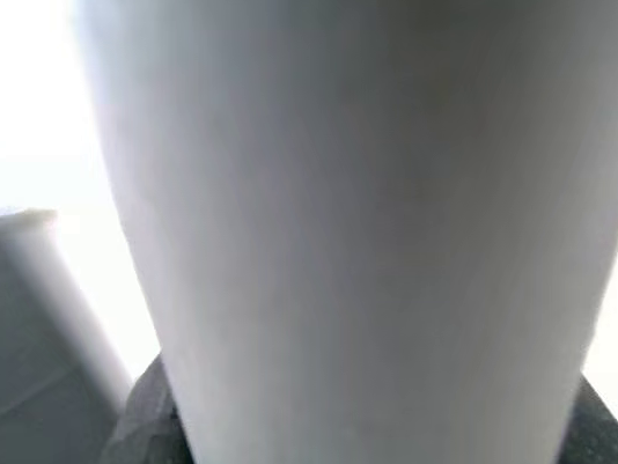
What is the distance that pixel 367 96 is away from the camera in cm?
4.1

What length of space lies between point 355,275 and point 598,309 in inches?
1.31

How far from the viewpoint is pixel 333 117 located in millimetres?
42

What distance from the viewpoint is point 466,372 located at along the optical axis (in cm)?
5.4

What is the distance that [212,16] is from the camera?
1.58 inches

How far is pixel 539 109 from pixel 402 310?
0.023 metres

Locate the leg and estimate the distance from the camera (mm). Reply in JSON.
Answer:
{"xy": [360, 235], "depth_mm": 46}

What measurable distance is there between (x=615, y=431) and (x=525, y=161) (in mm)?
45

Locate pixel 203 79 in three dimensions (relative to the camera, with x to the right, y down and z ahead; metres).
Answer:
(-0.010, -0.014, 0.043)

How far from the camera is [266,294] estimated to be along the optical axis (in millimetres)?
51

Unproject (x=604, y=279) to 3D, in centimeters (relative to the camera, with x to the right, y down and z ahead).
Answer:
(3.5, 0.6, 5.6)

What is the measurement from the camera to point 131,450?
0.208 feet

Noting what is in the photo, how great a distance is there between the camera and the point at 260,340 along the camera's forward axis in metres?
0.054

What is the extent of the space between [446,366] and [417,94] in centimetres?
3.0

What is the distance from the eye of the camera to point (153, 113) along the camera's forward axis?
47 millimetres
